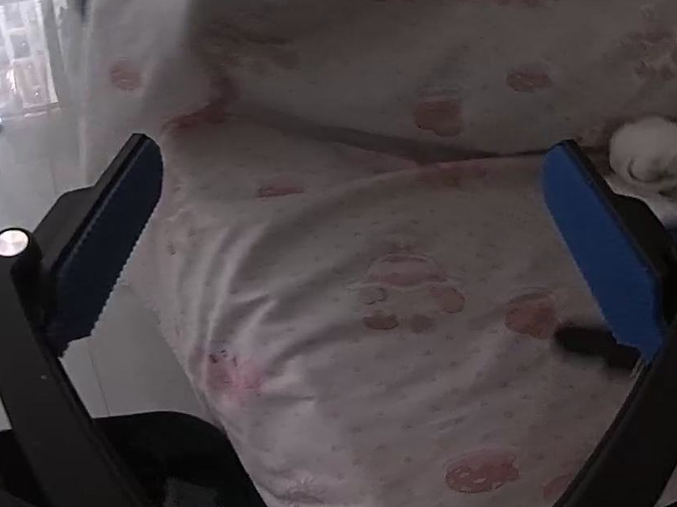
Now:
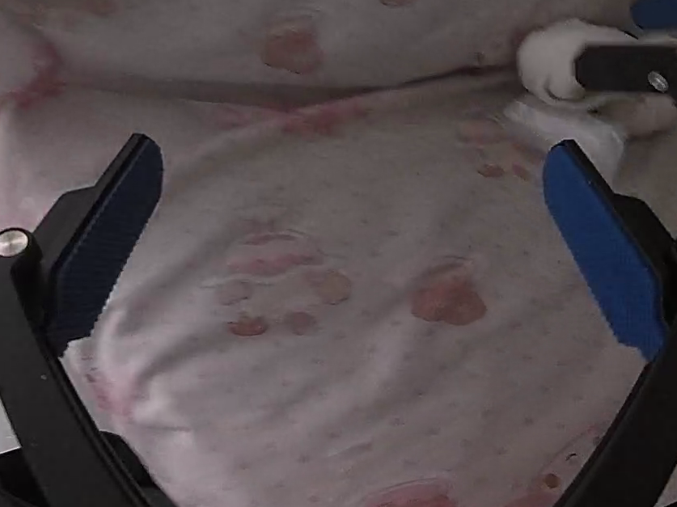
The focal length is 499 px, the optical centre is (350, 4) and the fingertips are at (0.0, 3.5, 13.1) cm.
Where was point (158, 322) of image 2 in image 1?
[305, 313]
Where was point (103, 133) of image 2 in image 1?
[264, 162]
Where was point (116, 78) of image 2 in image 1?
[282, 118]
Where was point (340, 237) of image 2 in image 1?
[459, 264]
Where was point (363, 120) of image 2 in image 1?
[483, 178]
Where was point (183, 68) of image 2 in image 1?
[346, 118]
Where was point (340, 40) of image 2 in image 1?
[477, 113]
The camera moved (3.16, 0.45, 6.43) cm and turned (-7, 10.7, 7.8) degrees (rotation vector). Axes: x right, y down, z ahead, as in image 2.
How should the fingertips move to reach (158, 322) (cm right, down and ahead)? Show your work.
In image 1: (305, 313)
Lens distortion: too large to triangulate
Depth by eye ≈ 15.4 cm
Right of the camera ≈ -7.4 cm
Down from the camera ≈ 12.3 cm
Offset = (right, down, depth) − fingertips = (-7.4, 12.3, 15.4) − (0.0, 3.5, 13.1) = (-7.4, 8.8, 2.3) cm
Between the fingers? no
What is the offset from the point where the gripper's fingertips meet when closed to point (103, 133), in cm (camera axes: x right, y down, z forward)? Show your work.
In image 1: (264, 162)
Lens distortion: too large to triangulate
Depth by eye ≈ 22.7 cm
Right of the camera ≈ -12.6 cm
Down from the camera ≈ 6.6 cm
Offset = (right, down, depth) − fingertips = (-12.6, 6.6, 22.7) − (0.0, 3.5, 13.1) = (-12.6, 3.1, 9.6) cm
Between the fingers? no
